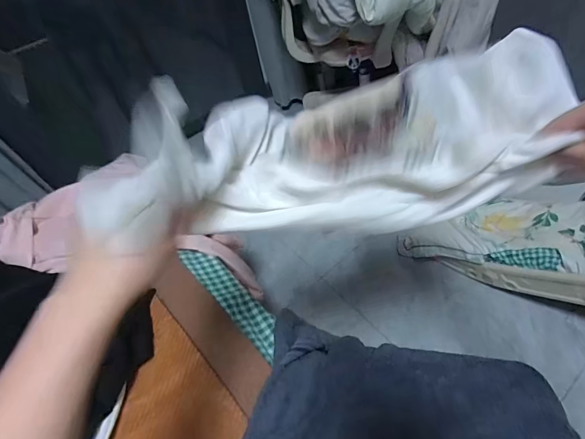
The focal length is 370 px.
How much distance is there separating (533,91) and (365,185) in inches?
7.94

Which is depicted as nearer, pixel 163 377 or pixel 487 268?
pixel 163 377

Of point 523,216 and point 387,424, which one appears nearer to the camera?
point 387,424

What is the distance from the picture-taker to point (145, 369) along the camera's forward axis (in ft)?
2.246

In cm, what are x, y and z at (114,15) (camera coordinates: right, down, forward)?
(-75.7, -87.8, 169.2)

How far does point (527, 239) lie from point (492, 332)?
313 mm

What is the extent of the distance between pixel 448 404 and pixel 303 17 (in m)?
1.302

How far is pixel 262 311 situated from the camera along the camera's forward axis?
2.575 ft

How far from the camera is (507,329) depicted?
3.670ft

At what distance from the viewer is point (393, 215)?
1.239 ft

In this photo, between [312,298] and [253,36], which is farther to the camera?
[253,36]

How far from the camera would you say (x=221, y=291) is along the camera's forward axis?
79.5 cm

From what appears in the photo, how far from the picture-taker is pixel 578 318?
1.066 meters

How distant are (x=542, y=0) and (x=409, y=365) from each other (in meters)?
0.990

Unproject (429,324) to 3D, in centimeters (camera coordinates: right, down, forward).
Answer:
(44.5, 33.9, 116.6)

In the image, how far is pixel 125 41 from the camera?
177.0 cm

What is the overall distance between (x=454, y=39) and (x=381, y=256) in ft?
2.502

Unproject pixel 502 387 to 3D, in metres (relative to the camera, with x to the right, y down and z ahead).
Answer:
(0.354, 0.282, 0.595)

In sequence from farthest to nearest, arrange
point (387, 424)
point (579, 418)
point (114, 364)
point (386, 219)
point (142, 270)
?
point (579, 418), point (114, 364), point (387, 424), point (386, 219), point (142, 270)

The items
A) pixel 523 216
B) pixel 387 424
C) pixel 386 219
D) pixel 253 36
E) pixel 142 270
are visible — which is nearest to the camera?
pixel 142 270

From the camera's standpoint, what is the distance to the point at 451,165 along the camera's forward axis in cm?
38.8

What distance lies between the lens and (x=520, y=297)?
1.185m

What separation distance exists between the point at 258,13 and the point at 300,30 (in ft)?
1.483
